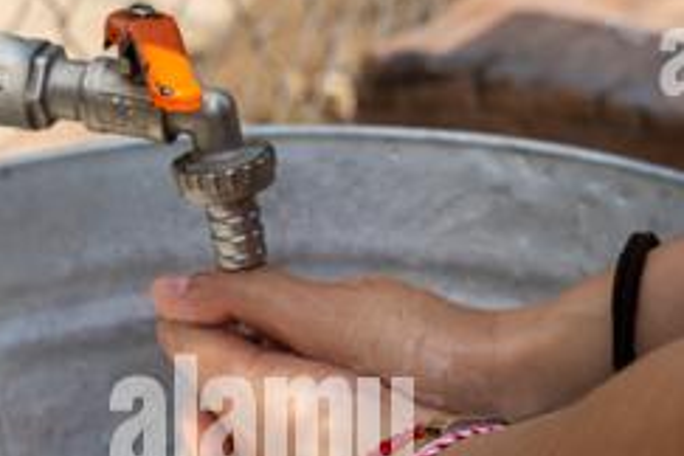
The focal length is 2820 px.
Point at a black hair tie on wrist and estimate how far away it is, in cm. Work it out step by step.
Pixel: (629, 296)
Endpoints: (617, 370), (640, 232)
Apparent size = √((640 − 617)² + (370 − 232)²) = 140 px
True size ≈ 5.3 cm
Distance = focal length × true size / apparent size = 2820 × 5.3 / 140 = 106.8 cm
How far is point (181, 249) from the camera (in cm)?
123.4
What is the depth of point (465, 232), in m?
1.211
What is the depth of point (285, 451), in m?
1.097
